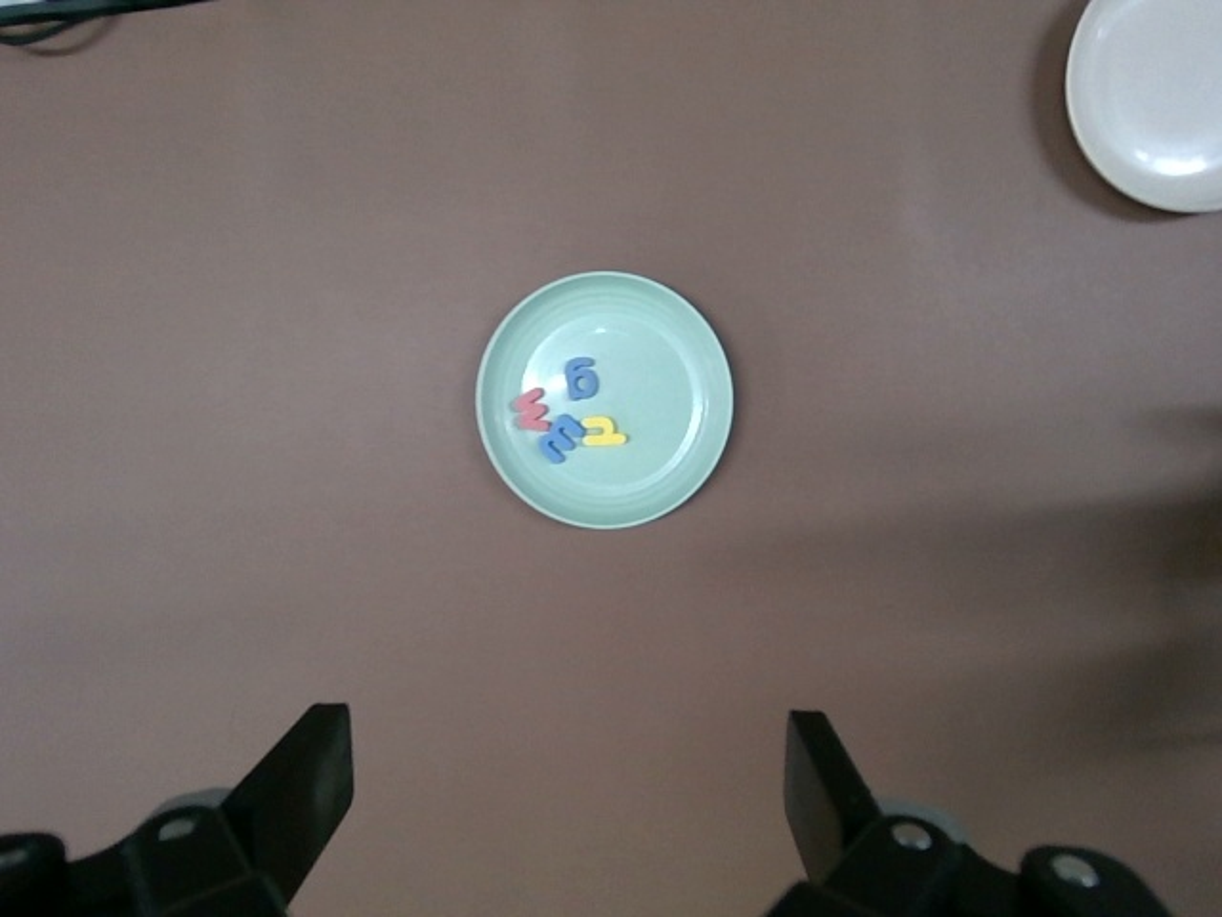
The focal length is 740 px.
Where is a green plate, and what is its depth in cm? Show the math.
Position in the image: (613, 344)
Edges: (605, 272), (605, 528)
Apparent size = 528 - 272 = 256 px
Actual size ≈ 19.9 cm
Distance = focal length × actual size / apparent size = 740 × 19.9 / 256 = 57.5 cm
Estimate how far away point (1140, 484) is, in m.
0.591
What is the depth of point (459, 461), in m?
0.611
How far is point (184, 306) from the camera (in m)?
0.609
